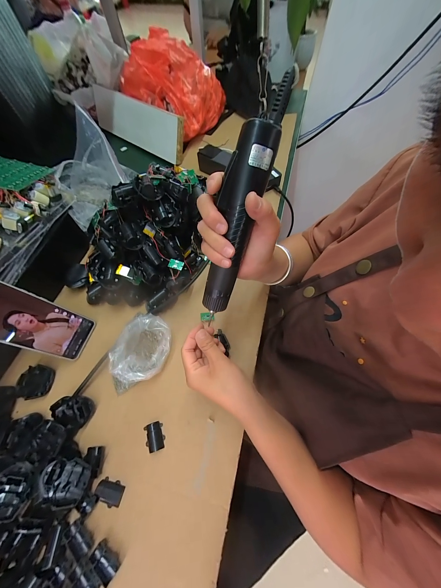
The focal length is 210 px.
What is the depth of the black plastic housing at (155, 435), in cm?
32.3
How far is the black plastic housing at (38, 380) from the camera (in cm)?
36.3
